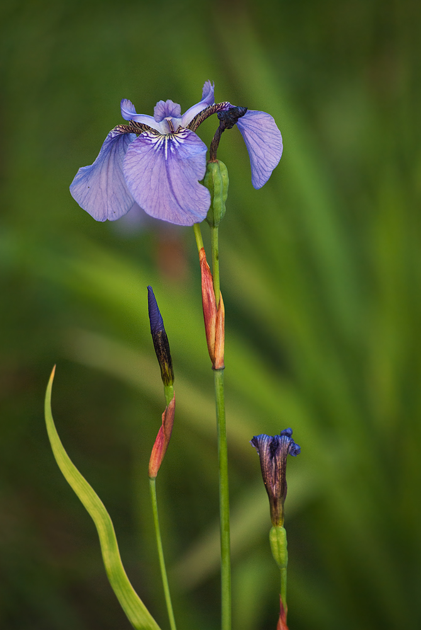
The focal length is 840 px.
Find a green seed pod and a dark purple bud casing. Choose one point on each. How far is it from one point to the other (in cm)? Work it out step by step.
Green seed pod: at (216, 191), depth ≈ 30.3 cm
Dark purple bud casing: at (160, 339), depth ≈ 31.9 cm
Difference in the image plane ≈ 5.8 cm
Depth difference = 31.9 - 30.3 = 1.6 cm
Total distance = sqrt(difference in the image plane^2 + depth difference^2) = sqrt(5.8^2 + 1.6^2) = 6.0 cm
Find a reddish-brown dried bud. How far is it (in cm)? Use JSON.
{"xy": [213, 315], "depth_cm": 31.5}
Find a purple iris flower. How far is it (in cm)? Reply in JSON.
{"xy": [168, 162], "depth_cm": 30.3}
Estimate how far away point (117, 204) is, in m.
0.335
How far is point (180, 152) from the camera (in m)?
0.307
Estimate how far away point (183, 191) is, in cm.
29.5
